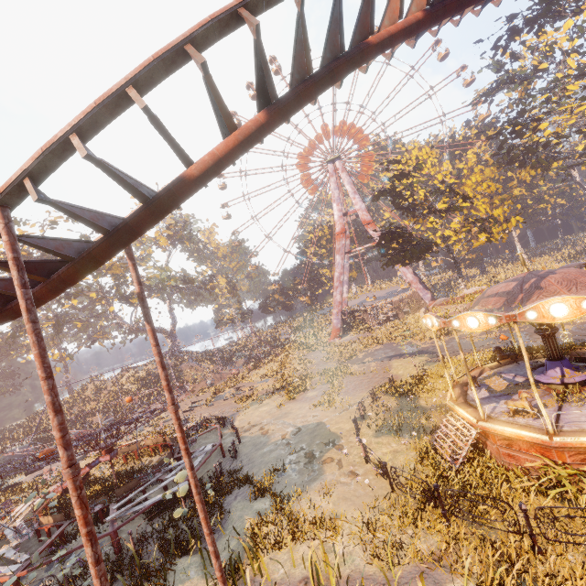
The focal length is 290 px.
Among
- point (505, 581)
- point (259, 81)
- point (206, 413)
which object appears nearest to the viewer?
point (259, 81)

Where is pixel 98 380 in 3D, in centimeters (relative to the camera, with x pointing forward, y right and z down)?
(4703, -3123, 1404)

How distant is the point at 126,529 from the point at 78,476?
11.9 metres

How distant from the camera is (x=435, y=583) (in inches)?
262

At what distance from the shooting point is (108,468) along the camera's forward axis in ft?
64.5

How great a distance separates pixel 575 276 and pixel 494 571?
860cm

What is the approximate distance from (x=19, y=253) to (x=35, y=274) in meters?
1.24

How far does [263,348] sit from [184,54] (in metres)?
57.6

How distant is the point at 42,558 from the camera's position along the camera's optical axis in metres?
12.8

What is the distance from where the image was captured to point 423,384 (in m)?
17.9

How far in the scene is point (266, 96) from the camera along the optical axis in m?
4.89

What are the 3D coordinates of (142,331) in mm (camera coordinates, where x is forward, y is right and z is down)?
(46531, -23920, 6180)

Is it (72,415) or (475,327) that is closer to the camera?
(475,327)

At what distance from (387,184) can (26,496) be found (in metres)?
39.6

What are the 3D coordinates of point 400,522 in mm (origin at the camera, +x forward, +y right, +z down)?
(8414, 3090, 6587)

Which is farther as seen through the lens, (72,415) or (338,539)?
(72,415)

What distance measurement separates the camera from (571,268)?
10133mm

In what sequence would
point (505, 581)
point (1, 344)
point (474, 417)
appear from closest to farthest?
point (505, 581) → point (474, 417) → point (1, 344)

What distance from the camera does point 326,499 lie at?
10.5 metres

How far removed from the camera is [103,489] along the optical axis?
16.2 meters

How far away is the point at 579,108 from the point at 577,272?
27773mm

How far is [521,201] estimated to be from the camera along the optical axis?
53.4 m

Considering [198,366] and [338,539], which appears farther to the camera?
[198,366]
